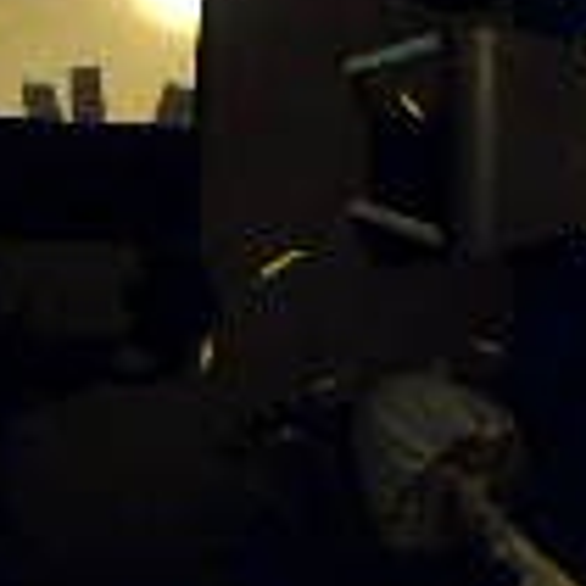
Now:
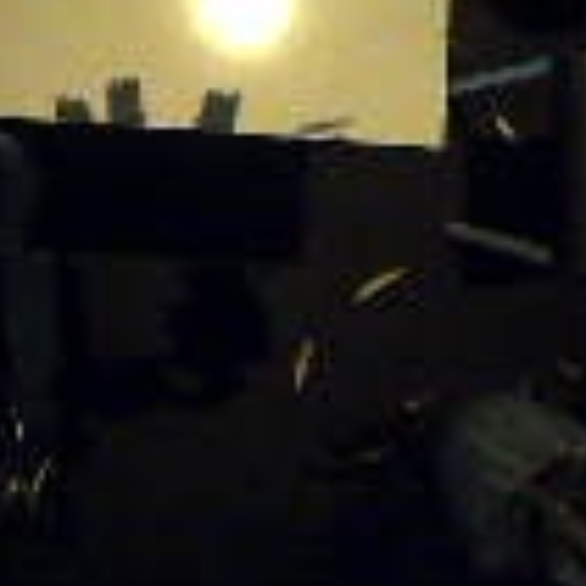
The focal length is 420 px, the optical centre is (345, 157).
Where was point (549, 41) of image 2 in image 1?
[452, 19]
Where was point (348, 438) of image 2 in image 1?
[261, 418]
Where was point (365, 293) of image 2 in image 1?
[267, 272]
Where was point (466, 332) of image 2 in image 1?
[375, 311]
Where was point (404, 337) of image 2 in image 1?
[311, 317]
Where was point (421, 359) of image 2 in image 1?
[330, 339]
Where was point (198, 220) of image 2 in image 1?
[94, 204]
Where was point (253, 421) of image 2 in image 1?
[164, 404]
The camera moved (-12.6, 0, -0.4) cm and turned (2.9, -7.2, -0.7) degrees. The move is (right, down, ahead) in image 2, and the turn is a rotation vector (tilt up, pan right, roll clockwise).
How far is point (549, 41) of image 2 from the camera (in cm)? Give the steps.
In image 1: (452, 19)
Lens distortion: too large to triangulate
Estimated depth ≈ 123.3 cm
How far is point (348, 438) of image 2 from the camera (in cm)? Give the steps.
In image 1: (261, 418)
Lens distortion: too large to triangulate
Estimated depth ≈ 107.0 cm
